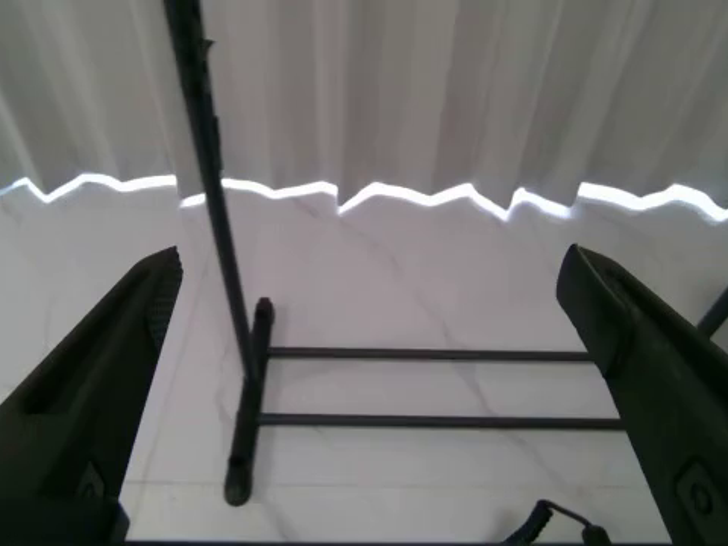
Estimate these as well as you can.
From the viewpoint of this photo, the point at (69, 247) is 113 centimeters away.
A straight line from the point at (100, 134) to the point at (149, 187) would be 18 centimeters long.
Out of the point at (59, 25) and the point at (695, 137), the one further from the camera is the point at (695, 137).
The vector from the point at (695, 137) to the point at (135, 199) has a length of 145 centimeters.
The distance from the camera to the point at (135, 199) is 128 centimeters.
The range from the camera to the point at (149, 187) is 130 centimeters.
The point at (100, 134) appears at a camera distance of 121 centimeters.
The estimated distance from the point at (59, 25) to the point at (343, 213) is 77 centimeters.
